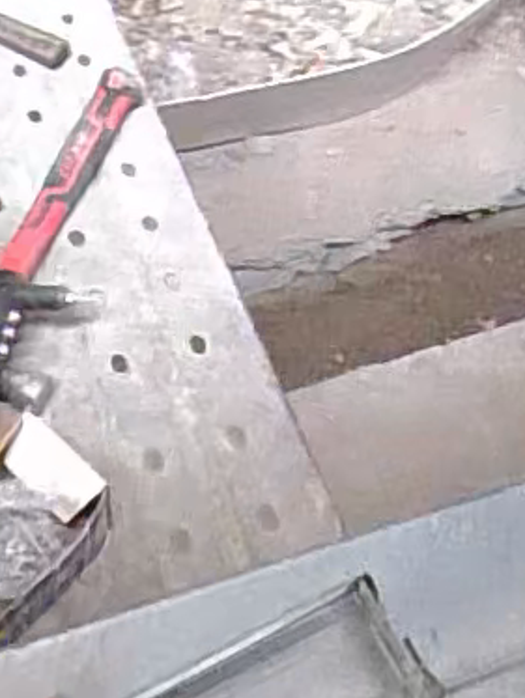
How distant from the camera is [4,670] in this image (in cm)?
58.2

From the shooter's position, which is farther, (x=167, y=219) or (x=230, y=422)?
(x=167, y=219)

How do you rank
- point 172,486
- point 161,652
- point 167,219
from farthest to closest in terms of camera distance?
point 167,219 > point 172,486 > point 161,652

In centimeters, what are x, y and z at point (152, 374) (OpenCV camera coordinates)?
(-8.0, 1.8, 75.2)

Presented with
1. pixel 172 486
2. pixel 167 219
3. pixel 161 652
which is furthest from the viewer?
pixel 167 219

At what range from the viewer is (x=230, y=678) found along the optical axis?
59.2 centimetres

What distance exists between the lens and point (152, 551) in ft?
2.308

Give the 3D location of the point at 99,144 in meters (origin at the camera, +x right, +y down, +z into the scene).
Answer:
(-0.135, -0.170, 0.847)

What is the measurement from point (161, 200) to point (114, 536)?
0.287 metres

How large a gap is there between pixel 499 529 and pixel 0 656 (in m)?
0.301

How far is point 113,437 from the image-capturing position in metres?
0.721

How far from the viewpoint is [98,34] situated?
0.928m

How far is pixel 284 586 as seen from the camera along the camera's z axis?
617 millimetres

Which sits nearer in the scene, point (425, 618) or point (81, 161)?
point (425, 618)

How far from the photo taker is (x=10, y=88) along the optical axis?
899mm

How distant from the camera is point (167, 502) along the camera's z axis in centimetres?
71.5

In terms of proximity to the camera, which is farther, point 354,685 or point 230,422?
point 230,422

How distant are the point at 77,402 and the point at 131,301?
0.095 m

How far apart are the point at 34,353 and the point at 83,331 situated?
4.0 cm

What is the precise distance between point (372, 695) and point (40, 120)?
541mm

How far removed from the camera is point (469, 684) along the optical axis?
2.019 feet

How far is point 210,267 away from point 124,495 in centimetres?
19.6

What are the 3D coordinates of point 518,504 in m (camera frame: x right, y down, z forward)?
(0.155, 0.094, 0.663)
